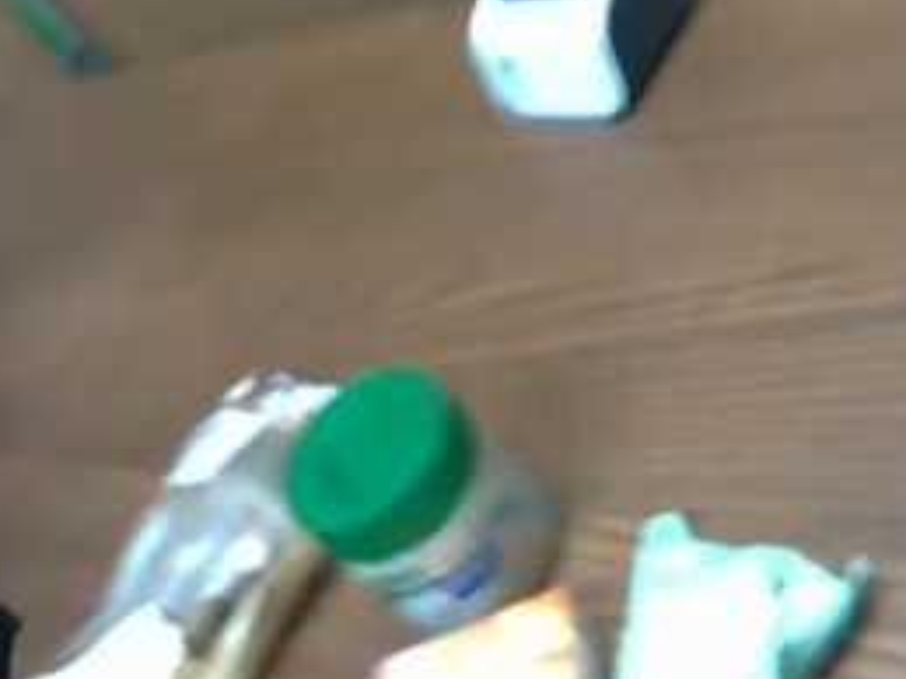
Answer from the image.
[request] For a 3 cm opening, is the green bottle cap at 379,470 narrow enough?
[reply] No
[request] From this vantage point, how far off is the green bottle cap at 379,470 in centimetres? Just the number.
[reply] 37.0
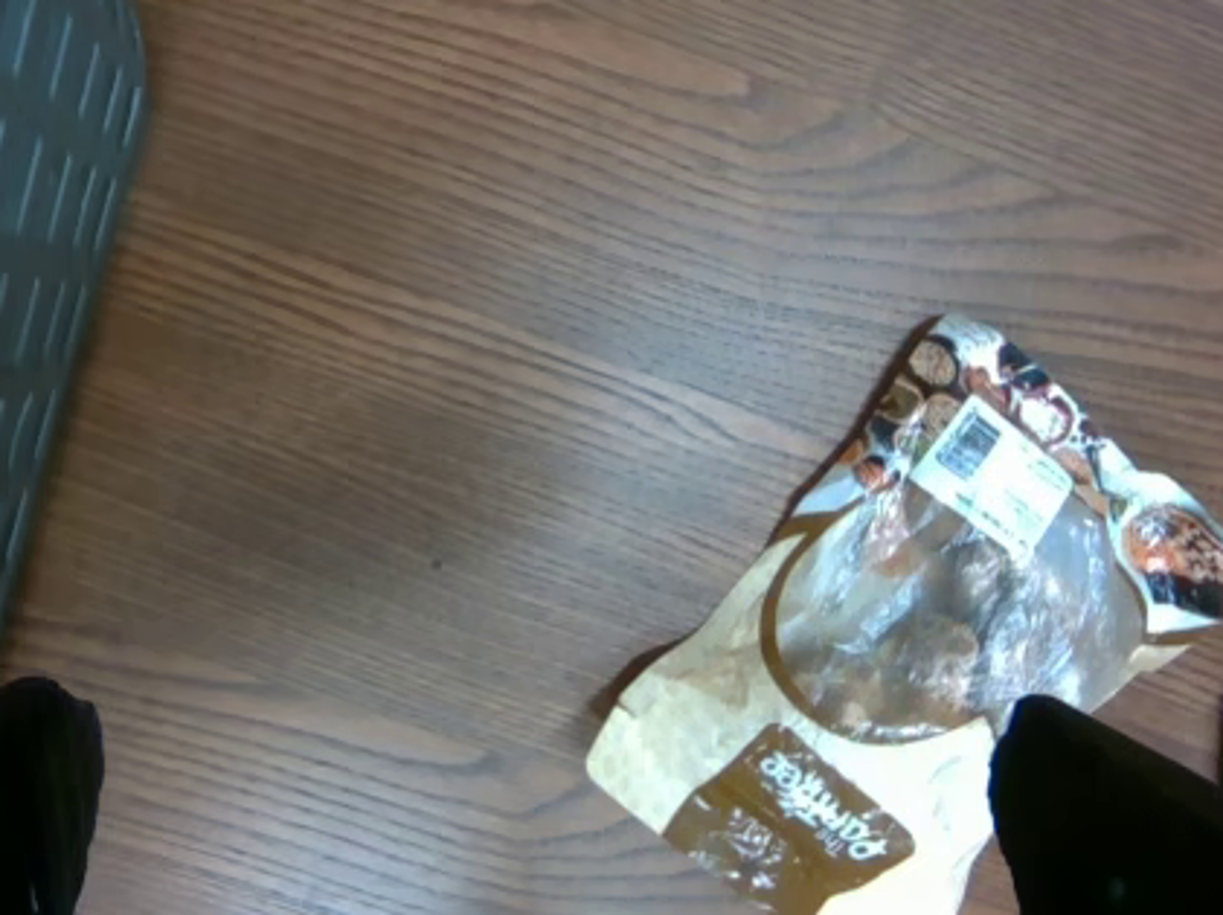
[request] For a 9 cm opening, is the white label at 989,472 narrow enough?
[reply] Yes
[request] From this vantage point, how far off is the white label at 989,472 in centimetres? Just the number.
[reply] 34.8
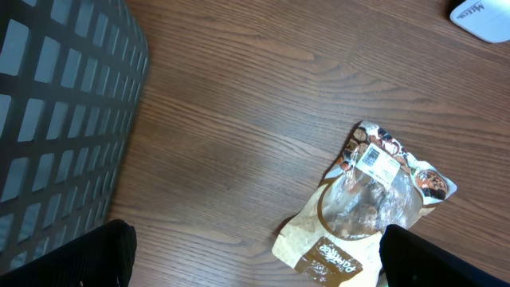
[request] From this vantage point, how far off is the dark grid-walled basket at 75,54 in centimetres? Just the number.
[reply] 17.9
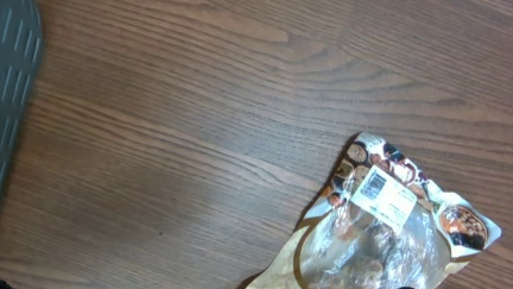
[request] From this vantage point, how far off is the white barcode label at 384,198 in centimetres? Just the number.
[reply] 34.6
